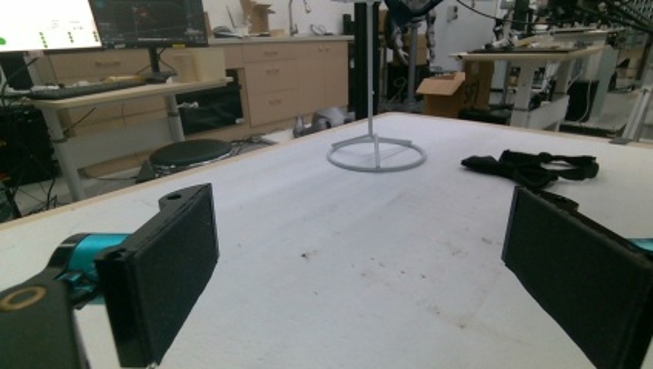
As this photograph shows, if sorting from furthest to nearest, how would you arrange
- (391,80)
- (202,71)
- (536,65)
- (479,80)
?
(391,80), (479,80), (536,65), (202,71)

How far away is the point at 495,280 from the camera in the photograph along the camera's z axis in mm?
224

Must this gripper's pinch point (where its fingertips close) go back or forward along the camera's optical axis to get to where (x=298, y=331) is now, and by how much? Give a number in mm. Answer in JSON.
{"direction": "forward", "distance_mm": 78}

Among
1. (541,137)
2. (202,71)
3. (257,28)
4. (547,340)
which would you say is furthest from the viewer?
(257,28)

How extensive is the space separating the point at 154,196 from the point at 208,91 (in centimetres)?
257.8

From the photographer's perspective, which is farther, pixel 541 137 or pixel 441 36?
pixel 441 36

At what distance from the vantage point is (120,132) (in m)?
1.74

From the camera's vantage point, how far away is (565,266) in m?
0.07

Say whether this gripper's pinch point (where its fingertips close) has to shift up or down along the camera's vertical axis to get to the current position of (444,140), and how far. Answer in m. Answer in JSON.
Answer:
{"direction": "up", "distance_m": 0.077}

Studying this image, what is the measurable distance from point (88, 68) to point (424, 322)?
101.05 inches

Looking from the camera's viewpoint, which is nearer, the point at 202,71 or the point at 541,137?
the point at 541,137

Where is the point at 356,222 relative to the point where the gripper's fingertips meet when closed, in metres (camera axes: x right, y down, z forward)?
(0.017, 0.027, 0.191)

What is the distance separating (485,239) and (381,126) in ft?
1.28

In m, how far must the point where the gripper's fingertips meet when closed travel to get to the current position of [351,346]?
0.10

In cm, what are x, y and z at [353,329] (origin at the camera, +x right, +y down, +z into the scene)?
(1.5, 8.4, 19.1)

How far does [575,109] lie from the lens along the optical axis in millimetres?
2880

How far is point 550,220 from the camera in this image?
0.254 ft

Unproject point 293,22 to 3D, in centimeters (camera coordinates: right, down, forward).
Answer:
(-33.3, -161.7, 331.8)

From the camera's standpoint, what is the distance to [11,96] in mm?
1257

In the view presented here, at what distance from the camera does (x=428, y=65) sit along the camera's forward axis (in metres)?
3.73

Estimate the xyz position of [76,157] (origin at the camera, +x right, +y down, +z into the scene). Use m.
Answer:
(-1.196, -0.128, 1.583)

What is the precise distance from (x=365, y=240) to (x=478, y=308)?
0.10 m

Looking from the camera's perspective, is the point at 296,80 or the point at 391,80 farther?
the point at 391,80

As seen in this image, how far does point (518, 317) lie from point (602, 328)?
0.15m

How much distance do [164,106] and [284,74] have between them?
1.18 metres

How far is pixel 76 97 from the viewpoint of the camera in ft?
4.02

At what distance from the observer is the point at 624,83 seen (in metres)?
3.57
